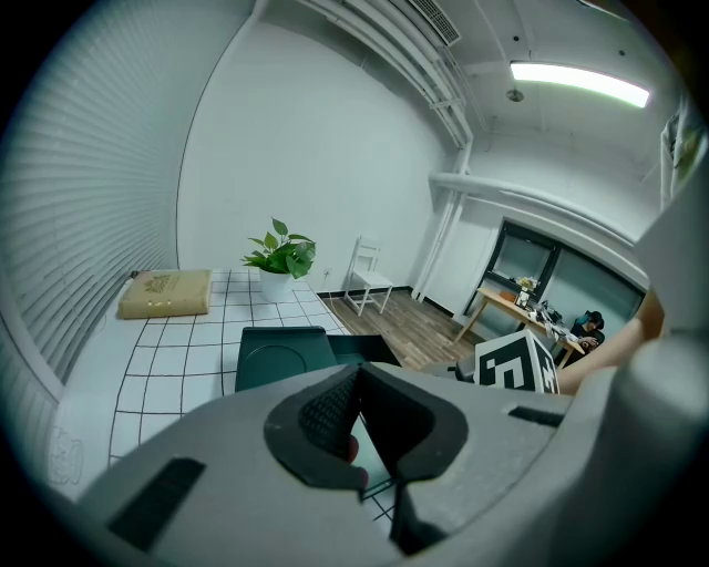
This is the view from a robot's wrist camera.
**Question:** Depth reading at pixel [423, 364]? In m, please. Number only.
**Answer:** 1.47

**Question:** Am I right that pixel [243, 287] is closer to the camera than pixel [435, 152], or not? (yes/no)
**Answer:** Yes

**Question:** How far is pixel [434, 222] located from pixel [341, 196]? In m, please. Number only.
**Answer:** 1.88

**Question:** whether pixel [341, 196] is farther from the viewer than pixel [293, 195]
(yes/no)
**Answer:** Yes

**Question:** Compare the depth of pixel [384, 332] and pixel [434, 222]. Which is farther?
**Answer:** pixel [434, 222]

